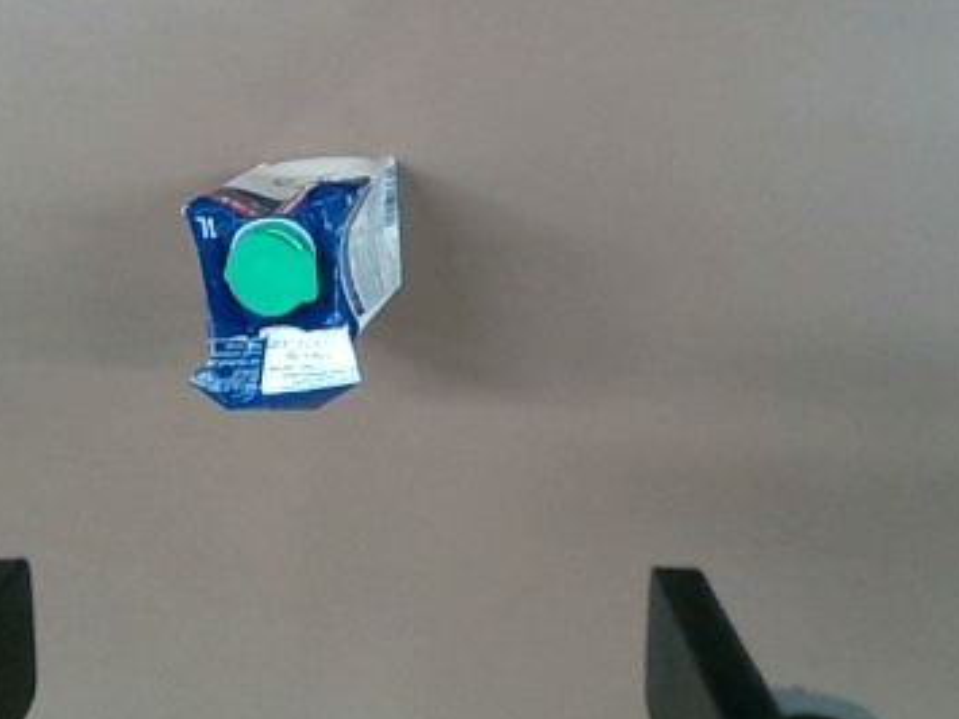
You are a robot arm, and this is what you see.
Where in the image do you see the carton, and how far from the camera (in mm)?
(284,285), 366 millimetres
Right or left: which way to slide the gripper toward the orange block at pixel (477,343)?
Not in this picture
